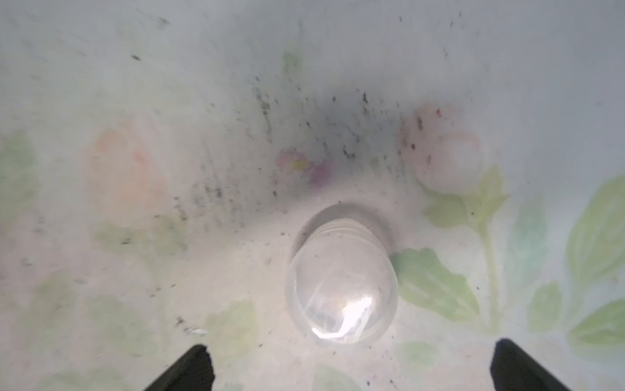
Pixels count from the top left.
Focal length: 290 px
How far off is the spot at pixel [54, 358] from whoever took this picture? Roughly 18.3 centimeters
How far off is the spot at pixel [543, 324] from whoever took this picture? Roughly 13.2 centimeters
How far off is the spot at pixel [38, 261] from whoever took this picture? Roughly 17.4 centimeters
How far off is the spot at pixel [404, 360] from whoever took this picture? Roughly 14.8 centimeters
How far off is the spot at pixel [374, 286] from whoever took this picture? Roughly 14.4 centimeters
